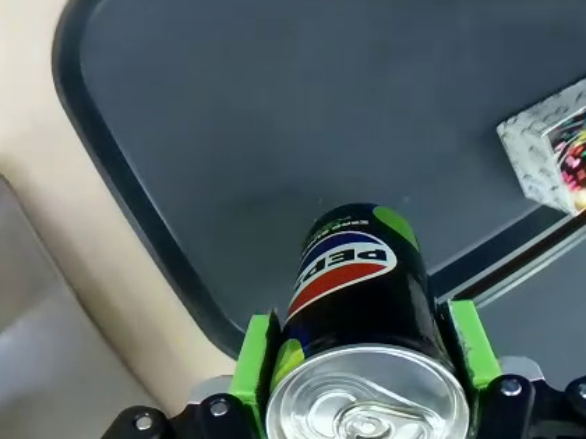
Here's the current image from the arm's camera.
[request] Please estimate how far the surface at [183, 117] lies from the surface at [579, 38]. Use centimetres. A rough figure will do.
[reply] Around 25 centimetres, point to point.
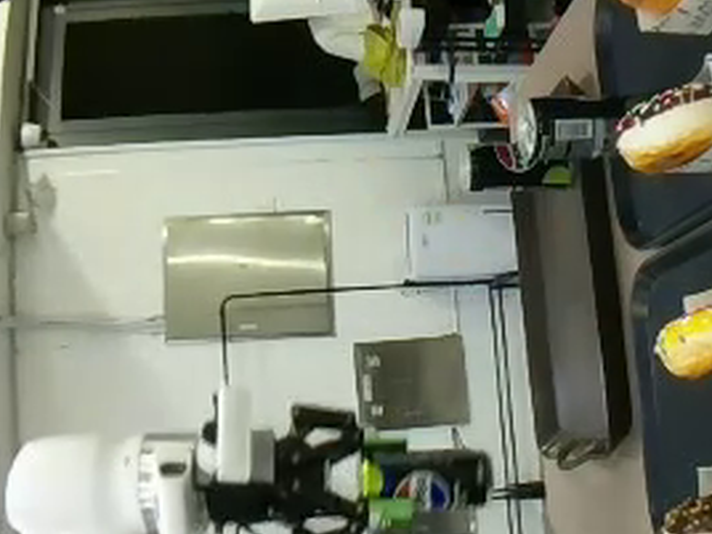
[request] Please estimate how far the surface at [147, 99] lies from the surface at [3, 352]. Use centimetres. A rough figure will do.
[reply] Around 118 centimetres, point to point.
